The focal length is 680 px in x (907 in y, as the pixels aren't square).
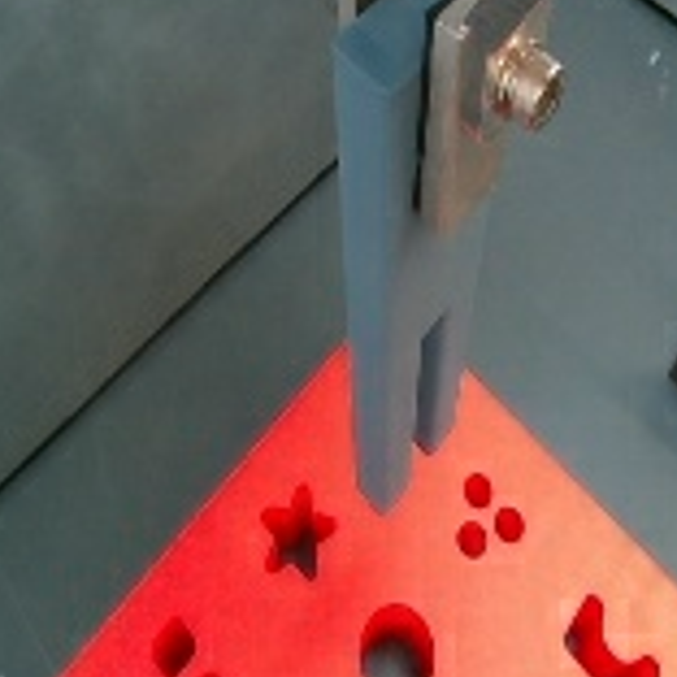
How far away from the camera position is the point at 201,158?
17.00 inches

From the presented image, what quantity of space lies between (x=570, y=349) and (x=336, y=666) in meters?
0.22

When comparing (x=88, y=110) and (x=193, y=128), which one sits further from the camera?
(x=193, y=128)

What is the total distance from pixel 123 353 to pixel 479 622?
24.8 cm

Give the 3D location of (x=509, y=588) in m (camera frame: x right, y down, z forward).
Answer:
(0.084, 0.091, 0.333)

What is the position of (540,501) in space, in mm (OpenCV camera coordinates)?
(104, 63, 349)

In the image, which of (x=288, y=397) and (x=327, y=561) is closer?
(x=327, y=561)

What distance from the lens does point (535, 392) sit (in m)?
0.43

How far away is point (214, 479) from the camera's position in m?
0.41

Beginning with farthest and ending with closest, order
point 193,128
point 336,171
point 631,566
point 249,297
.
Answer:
point 336,171 > point 249,297 > point 193,128 > point 631,566

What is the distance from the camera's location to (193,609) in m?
0.33

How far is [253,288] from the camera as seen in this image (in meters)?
0.46

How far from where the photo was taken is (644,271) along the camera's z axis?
1.523 ft

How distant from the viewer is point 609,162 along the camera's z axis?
50.3cm

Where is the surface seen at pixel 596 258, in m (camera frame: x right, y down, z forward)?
(0.183, -0.043, 0.469)

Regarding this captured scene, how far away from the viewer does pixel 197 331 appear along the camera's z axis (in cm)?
45.2

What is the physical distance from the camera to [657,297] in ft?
1.49

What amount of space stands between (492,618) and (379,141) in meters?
0.25

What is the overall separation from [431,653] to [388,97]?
26.5cm

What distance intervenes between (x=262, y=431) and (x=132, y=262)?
112 millimetres

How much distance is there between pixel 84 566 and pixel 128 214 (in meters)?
0.15

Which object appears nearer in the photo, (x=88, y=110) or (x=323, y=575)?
(x=323, y=575)

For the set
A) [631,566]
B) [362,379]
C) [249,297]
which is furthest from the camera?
[249,297]
